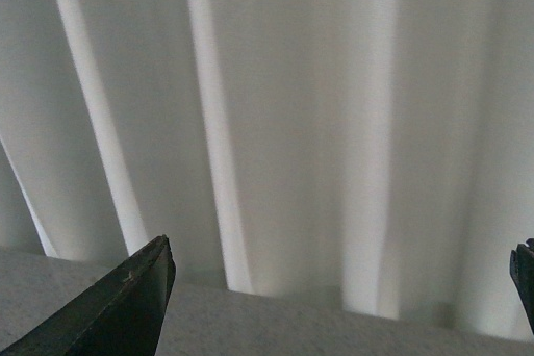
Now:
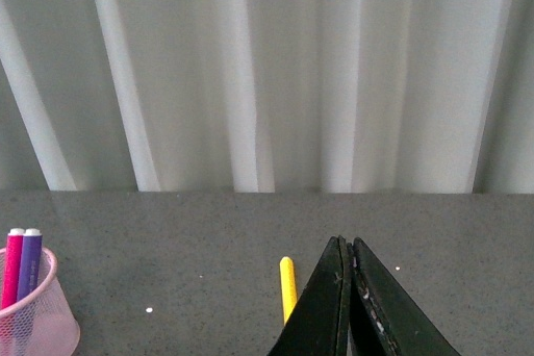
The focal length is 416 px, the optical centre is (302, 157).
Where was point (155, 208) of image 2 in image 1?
[243, 323]
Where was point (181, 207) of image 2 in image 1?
[275, 326]
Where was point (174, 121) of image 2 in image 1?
[276, 214]
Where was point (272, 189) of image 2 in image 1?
[394, 315]
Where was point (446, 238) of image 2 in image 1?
out of view
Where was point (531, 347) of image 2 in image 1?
out of view
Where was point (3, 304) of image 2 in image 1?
out of view
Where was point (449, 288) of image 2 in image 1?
out of view
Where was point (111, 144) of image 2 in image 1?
[204, 227]
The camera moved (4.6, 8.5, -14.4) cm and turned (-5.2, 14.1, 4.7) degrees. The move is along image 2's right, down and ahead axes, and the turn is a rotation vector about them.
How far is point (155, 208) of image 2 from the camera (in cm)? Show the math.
In image 1: (243, 323)
Lens distortion: small
Without the rotation = (243, 323) rotated by (5.2, -14.1, -4.7) degrees = (150, 298)
Shift in y = 298 - 208 = 90 px
Pixels from centre = 298 - 157 = 141 px
Depth = (focal length * move down - pixels from centre * move ahead) / shift = (416 * 8.5 - 141 * (-14.4)) / 90 = (3536 - (-2030.4)) / 90 = 5566.4 / 90 = 61.8 cm
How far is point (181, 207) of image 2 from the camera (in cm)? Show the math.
In image 1: (275, 326)
Lens distortion: small
Without the rotation = (275, 326) rotated by (5.2, -14.1, -4.7) degrees = (184, 295)
Shift in y = 295 - 207 = 88 px
Pixels from centre = 295 - 157 = 138 px
Depth = (focal length * move down - pixels from centre * move ahead) / shift = (416 * 8.5 - 138 * (-14.4)) / 88 = (3536 - (-1987.2)) / 88 = 5523.2 / 88 = 62.8 cm
